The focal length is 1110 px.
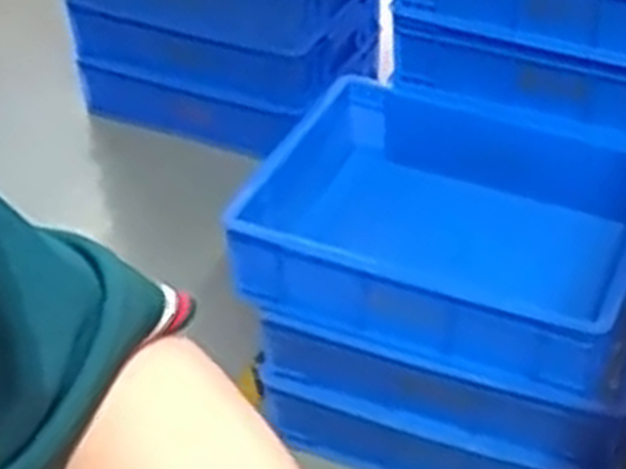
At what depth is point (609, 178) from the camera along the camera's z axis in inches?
48.75

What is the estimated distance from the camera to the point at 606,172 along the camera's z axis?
1.239 metres

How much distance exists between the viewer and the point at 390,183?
4.365ft

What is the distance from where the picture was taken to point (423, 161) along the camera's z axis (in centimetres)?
132.6

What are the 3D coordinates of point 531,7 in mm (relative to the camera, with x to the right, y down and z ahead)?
(235, -246, 1176)

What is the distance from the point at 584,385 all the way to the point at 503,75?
0.381 m

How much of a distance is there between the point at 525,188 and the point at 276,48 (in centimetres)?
45.9

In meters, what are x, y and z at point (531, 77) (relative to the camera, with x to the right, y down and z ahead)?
(0.244, -0.176, 1.224)

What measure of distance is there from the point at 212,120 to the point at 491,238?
0.550 m

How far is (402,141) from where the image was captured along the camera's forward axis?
1.329 metres

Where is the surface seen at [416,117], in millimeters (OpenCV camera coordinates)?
(123, -138, 1310)

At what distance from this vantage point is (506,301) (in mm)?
1037

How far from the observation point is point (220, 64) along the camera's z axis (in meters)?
1.616

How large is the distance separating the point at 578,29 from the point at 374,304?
0.367 meters

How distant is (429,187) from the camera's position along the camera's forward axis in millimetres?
1321

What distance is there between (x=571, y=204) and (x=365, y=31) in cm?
59.5

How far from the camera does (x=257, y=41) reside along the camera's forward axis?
5.163 feet

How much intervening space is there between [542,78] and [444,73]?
119 millimetres
